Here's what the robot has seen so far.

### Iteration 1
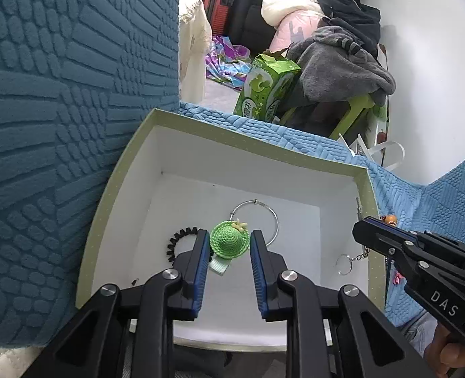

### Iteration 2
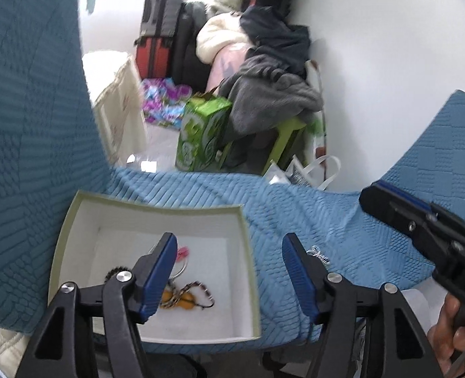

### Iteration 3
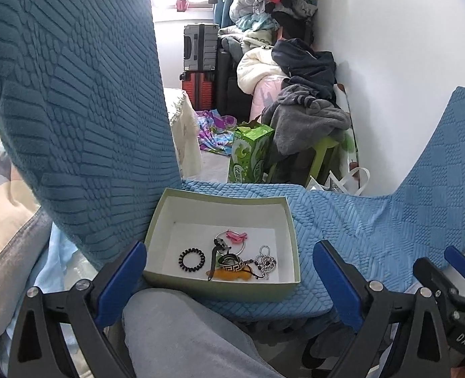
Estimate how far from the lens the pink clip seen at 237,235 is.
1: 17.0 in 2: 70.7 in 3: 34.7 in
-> 1
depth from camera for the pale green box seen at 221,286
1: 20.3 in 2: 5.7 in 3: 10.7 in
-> 3
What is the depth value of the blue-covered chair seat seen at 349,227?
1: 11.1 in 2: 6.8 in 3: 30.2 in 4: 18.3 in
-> 4
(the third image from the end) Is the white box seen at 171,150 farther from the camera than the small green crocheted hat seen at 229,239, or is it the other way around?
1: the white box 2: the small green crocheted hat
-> 1
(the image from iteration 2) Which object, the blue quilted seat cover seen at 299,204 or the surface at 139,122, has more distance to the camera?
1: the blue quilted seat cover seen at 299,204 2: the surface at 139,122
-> 2
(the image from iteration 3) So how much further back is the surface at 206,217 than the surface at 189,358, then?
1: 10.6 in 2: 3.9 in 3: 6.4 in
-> 1
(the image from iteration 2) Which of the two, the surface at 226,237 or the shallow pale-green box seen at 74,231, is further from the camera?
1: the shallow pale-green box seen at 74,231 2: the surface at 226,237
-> 2
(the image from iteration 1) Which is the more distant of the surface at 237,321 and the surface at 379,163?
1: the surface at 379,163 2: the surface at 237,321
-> 1
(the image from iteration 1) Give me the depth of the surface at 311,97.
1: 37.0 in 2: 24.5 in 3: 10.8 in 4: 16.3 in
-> 2
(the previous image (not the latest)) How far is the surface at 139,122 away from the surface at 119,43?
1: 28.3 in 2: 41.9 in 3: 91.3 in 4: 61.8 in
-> 4
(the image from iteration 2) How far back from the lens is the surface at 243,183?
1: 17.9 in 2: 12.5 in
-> 1
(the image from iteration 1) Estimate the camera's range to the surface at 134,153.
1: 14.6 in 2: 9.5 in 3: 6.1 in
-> 3
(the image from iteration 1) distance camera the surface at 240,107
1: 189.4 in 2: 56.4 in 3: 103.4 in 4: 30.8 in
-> 4
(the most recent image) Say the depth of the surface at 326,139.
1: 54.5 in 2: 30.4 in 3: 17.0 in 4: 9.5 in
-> 2
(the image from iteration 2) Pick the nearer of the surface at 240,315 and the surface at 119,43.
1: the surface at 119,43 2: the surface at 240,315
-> 2
